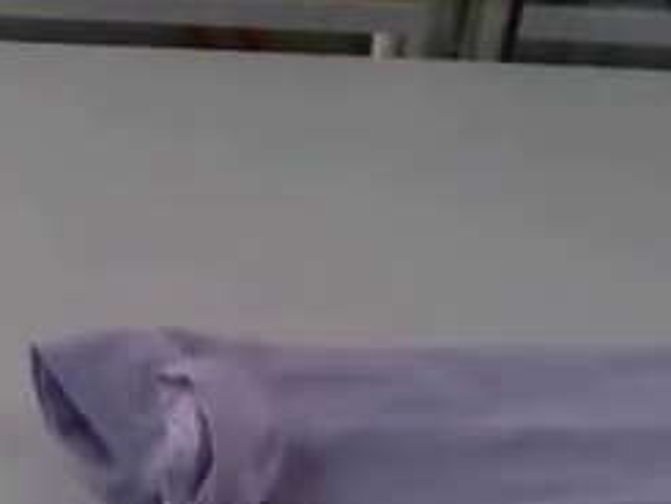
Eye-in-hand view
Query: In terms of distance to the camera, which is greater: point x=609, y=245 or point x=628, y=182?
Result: point x=628, y=182
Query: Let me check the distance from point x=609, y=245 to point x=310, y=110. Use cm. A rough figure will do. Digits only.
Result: 19
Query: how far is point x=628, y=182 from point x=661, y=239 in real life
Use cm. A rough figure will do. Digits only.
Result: 6
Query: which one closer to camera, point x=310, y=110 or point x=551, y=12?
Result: point x=310, y=110
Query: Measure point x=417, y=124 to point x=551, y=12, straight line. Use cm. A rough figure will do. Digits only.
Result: 72
